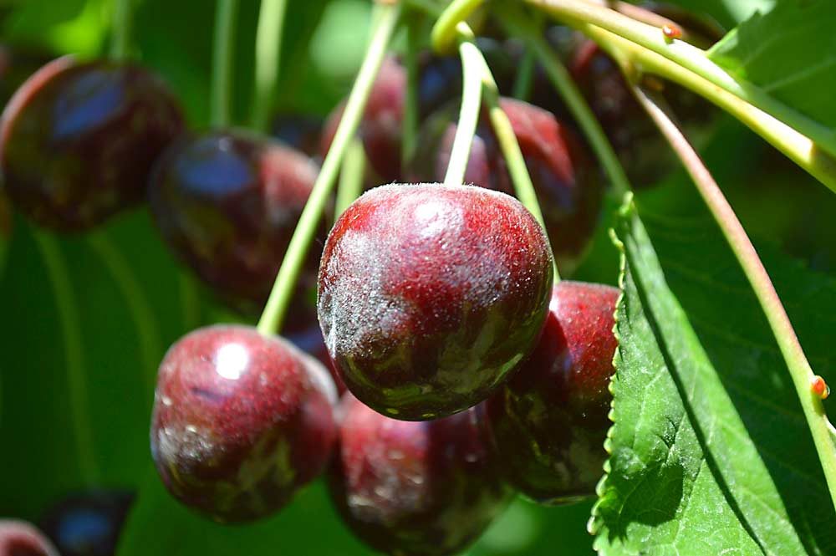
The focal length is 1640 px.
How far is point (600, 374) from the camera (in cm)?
17.3
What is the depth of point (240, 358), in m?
0.185
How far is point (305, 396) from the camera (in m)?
0.188
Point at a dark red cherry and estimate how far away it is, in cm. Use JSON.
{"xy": [432, 296], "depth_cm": 16.2}
